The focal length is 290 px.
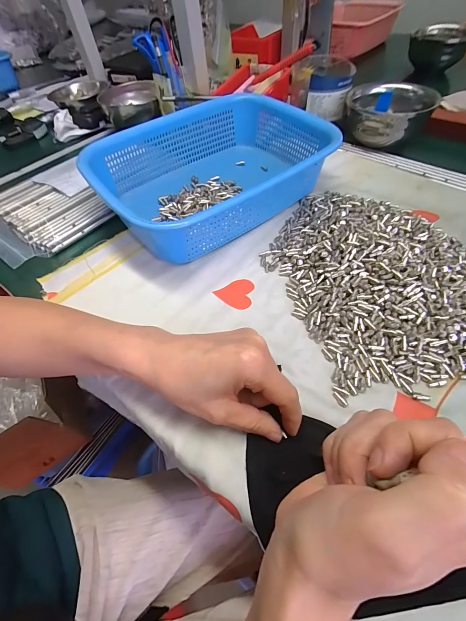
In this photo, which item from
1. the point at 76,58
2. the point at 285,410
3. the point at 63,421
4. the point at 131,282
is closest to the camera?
the point at 285,410

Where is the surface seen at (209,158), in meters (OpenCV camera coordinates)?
(-0.036, -0.240, 0.462)

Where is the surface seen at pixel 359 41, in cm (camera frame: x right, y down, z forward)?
(30.5, -64.9, 70.8)

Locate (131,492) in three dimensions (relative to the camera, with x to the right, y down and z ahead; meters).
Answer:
(-0.136, 0.243, 0.391)

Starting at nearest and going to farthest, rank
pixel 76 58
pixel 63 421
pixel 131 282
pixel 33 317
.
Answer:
pixel 33 317, pixel 131 282, pixel 63 421, pixel 76 58

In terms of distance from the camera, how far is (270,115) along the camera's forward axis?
43.0 centimetres

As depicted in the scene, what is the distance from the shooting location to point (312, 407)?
0.225m

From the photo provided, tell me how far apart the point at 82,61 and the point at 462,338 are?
1.228 metres

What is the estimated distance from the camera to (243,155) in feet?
1.537

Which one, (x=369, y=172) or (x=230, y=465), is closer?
(x=230, y=465)

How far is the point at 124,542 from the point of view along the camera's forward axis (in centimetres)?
34.7

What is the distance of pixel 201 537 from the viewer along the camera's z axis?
1.270ft

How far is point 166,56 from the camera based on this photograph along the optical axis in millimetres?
437

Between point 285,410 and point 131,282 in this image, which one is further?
point 131,282

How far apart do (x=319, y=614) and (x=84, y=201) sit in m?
0.459

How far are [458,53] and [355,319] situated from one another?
704mm

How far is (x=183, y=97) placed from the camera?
468 millimetres

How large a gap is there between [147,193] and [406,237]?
13.34 inches

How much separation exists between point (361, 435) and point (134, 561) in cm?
35.5

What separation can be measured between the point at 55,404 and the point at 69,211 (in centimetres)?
41.3

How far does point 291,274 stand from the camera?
1.024 ft

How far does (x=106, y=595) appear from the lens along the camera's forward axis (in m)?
0.324

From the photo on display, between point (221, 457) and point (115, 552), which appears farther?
point (115, 552)
